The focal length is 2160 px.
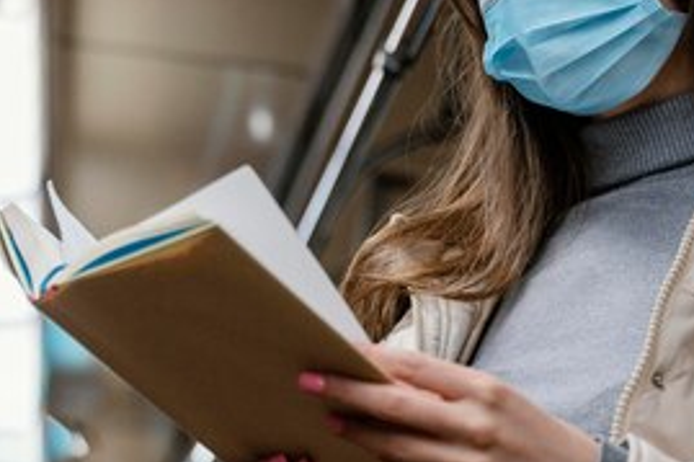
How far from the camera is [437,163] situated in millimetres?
2518

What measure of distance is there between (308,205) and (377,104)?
1.26 meters

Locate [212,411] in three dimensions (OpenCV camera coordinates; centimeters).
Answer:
(-10, 14, 164)

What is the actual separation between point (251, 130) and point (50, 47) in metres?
1.00

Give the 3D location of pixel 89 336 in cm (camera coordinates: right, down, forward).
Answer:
(-19, 8, 161)

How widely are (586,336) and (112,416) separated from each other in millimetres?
10582

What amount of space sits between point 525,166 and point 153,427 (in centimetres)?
1065

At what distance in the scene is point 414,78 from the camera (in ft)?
19.7

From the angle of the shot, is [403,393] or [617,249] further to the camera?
[617,249]

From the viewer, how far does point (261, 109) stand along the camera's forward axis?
22.9ft

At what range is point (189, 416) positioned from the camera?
166cm

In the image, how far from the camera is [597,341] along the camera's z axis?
1.76 metres

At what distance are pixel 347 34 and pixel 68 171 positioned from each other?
177 centimetres

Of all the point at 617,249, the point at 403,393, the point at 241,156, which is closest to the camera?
the point at 403,393

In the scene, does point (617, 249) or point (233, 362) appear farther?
point (617, 249)

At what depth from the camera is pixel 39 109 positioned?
679 centimetres

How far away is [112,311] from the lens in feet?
5.03

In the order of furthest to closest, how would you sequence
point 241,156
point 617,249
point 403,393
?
1. point 241,156
2. point 617,249
3. point 403,393

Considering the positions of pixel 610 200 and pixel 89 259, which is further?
pixel 610 200

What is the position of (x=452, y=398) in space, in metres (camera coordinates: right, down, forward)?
(0.07, 0.11, 1.45)

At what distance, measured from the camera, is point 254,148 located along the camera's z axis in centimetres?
736

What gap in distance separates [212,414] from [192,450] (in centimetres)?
1014

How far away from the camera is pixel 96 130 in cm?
718
